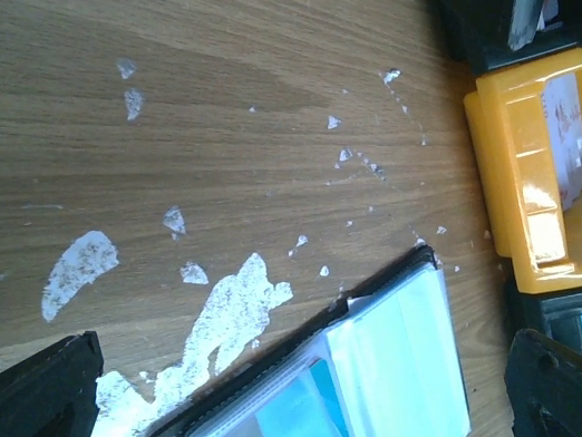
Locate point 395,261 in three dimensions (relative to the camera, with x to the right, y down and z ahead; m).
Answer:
(0.050, 0.021, 0.212)

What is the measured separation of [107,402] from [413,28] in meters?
0.213

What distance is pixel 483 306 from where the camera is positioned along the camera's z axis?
26.2cm

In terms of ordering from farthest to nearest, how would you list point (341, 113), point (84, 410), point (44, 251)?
point (341, 113)
point (44, 251)
point (84, 410)

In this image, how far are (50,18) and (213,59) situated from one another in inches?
2.00

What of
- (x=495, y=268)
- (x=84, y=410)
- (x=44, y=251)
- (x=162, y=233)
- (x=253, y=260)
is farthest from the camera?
(x=495, y=268)

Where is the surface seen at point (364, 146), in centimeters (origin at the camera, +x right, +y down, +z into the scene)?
(3.3, -3.3, 19.8)

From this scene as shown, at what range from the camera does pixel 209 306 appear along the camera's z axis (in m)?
0.152

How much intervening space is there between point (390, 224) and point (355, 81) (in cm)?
6.9

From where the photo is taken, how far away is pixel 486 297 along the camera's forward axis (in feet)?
0.868

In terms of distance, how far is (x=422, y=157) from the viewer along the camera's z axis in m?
0.225

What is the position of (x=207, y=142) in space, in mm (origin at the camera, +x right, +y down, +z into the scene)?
(-29, -26, 151)

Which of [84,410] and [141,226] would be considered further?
[141,226]

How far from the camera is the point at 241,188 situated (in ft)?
0.523

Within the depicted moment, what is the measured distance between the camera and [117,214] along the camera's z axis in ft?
0.436

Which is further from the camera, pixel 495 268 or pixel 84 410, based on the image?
pixel 495 268

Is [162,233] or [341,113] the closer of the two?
[162,233]

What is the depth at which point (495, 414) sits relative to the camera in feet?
0.890

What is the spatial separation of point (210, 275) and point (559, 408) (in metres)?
0.107

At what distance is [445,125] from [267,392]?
169 millimetres

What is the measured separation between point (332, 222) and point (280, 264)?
0.032 meters

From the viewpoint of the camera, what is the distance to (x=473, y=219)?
25.5 centimetres

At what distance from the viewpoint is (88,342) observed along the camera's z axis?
9.3cm
